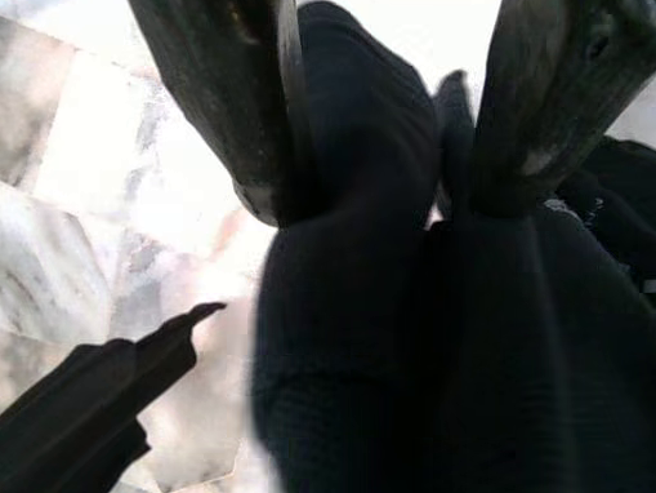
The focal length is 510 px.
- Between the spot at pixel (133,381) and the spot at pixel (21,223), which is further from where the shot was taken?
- The spot at pixel (21,223)
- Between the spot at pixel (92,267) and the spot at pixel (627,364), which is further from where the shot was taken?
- The spot at pixel (92,267)
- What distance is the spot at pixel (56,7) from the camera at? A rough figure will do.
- About 93 cm
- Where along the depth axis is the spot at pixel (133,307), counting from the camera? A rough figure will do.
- About 104 cm
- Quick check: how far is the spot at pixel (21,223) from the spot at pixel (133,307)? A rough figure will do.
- About 29 cm
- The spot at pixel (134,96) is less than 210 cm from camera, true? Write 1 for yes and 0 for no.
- 1
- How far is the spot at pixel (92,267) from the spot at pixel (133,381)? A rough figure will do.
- About 47 cm
